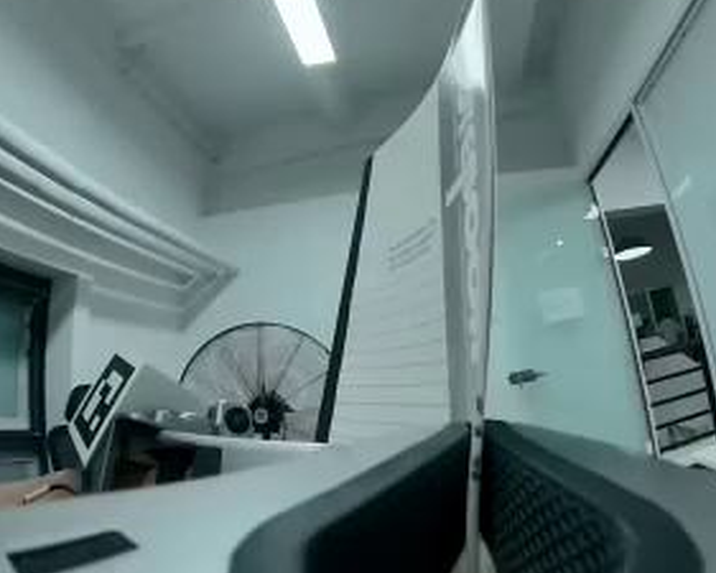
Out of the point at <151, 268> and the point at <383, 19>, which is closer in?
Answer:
The point at <383, 19>.
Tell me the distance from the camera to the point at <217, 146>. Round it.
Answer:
335cm.
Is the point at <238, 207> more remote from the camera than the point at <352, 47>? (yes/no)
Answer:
Yes.
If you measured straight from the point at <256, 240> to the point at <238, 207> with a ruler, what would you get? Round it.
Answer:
35cm.
